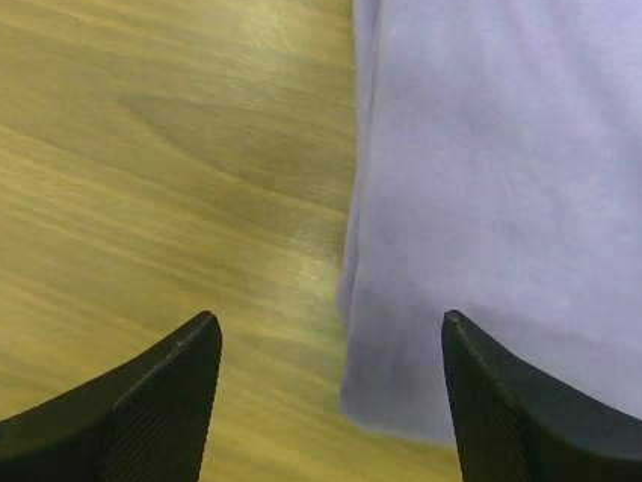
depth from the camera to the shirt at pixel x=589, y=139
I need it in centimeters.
Relative to the camera, the shirt at pixel x=589, y=139 sits at a depth of 17.2 centimeters.
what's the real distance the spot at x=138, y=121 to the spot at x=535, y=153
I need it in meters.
The actual distance between the spot at x=138, y=121 and the spot at x=535, y=153 is close to 0.138 meters.
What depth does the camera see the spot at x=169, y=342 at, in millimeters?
Seen from the camera, the spot at x=169, y=342 lies at a depth of 126 millimeters.
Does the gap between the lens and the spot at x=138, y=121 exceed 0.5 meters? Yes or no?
no
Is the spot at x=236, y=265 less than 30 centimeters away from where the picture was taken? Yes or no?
yes
